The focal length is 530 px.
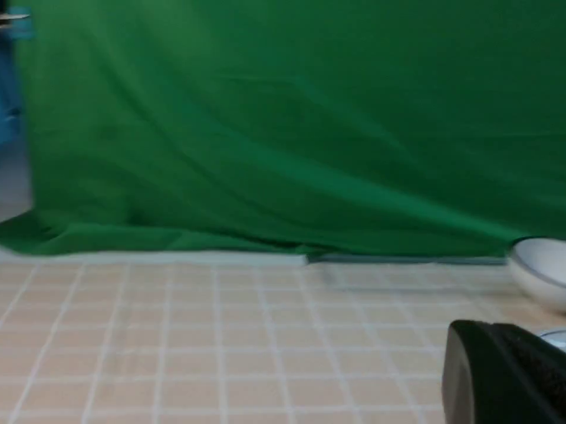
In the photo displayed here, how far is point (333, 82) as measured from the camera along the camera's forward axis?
0.622 metres

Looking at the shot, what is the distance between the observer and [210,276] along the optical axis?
54.9 cm

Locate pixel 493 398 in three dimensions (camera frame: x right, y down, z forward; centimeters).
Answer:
(3.5, 3.1, 8.7)

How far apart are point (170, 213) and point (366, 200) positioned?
24.2cm

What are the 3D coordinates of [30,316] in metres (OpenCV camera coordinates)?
(-0.215, 0.089, 0.458)

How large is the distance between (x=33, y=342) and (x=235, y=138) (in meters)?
0.315

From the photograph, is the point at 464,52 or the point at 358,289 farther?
the point at 464,52

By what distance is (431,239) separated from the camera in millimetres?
678

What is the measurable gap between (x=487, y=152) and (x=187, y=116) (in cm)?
36.8

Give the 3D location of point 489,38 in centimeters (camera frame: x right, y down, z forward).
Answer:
(23.7, -20.0, 61.7)

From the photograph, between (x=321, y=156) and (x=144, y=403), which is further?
(x=321, y=156)

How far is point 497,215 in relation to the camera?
688 mm

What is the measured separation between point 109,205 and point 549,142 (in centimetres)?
54.6

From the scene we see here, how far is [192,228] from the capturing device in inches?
25.95

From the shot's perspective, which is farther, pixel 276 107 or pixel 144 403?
pixel 276 107

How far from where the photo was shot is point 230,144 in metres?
0.632

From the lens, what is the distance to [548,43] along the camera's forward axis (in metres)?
0.623

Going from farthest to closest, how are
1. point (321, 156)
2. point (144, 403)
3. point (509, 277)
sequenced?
point (321, 156)
point (509, 277)
point (144, 403)

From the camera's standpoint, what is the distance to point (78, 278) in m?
0.526

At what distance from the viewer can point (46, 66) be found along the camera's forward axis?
0.600 metres

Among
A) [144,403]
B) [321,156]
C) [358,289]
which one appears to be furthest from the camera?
[321,156]

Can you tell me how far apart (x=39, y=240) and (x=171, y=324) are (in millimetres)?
234

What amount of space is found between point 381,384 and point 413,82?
37.2 cm
